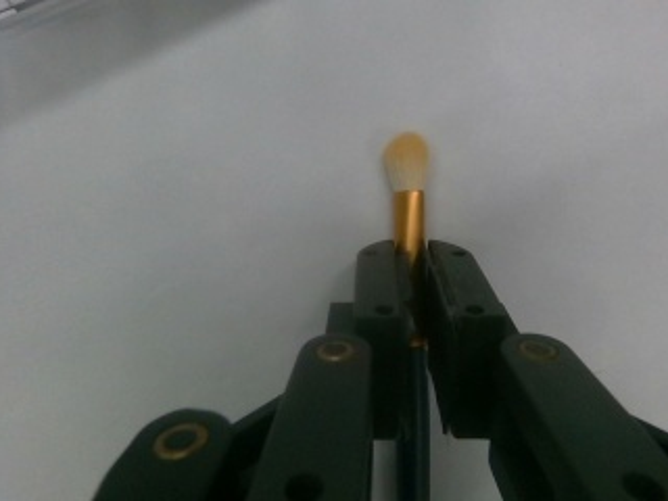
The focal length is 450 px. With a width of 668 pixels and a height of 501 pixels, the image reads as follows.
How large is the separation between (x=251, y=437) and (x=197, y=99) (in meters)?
0.08

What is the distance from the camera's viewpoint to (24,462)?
4.25 inches

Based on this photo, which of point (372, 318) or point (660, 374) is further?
point (660, 374)

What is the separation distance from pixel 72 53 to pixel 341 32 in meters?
0.06

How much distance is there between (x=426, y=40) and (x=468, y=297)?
0.224ft

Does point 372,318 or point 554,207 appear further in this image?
point 554,207

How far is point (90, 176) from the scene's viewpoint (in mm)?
107

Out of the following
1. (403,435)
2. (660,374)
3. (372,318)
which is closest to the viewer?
(372,318)

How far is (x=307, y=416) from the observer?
5.6 centimetres

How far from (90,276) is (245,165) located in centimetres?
4.3

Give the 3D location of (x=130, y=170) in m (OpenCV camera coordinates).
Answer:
(-0.046, -0.018, 0.107)

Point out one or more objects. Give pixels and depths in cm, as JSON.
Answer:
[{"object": "gold-collared brush", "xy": [406, 193], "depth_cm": 10.8}]

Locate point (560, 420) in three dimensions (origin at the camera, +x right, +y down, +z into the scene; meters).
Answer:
(0.027, 0.021, 0.053)

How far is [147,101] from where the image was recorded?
0.352 feet

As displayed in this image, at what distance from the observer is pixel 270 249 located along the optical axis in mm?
109

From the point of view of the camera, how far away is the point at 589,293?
11.1 centimetres

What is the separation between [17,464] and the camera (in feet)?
0.35

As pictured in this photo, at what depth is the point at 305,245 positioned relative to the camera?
109 millimetres
